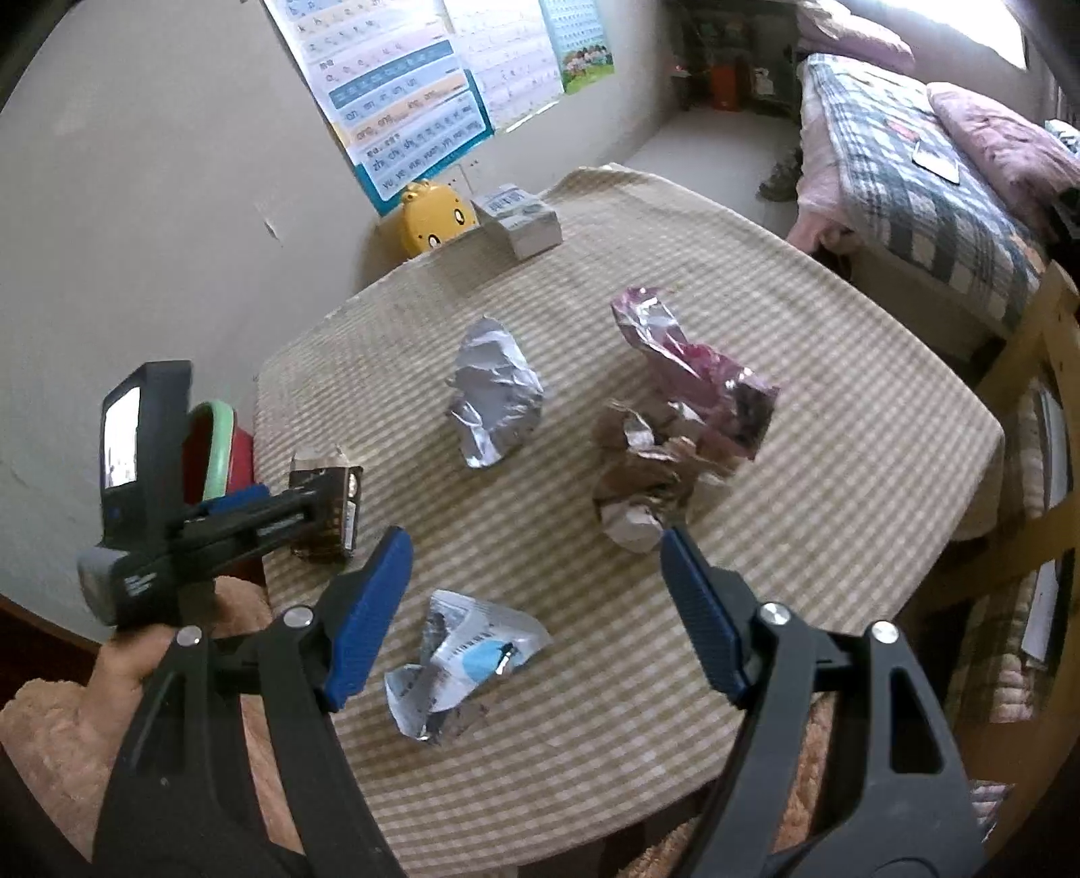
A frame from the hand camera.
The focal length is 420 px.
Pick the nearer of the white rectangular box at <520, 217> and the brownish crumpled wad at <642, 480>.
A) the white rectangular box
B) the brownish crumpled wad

B

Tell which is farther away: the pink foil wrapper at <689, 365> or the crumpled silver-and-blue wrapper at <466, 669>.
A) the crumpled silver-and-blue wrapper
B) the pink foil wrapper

B

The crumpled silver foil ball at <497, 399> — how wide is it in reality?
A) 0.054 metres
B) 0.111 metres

A

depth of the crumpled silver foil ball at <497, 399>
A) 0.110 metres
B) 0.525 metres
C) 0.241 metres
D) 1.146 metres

C

